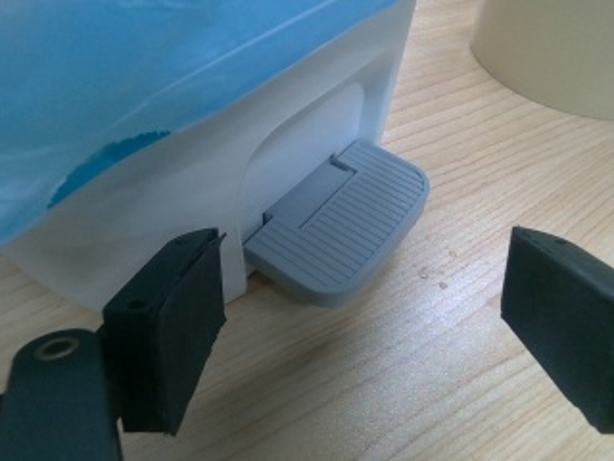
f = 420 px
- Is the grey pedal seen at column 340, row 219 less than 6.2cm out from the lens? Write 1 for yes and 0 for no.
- 0
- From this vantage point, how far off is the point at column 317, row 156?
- 15.3cm
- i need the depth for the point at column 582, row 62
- 20.9cm
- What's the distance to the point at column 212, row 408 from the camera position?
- 13.5cm
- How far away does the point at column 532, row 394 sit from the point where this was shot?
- 14.0cm
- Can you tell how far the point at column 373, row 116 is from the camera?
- 16.4cm
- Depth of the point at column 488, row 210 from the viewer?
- 18.6cm
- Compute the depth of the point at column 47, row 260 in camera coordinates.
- 11.4cm
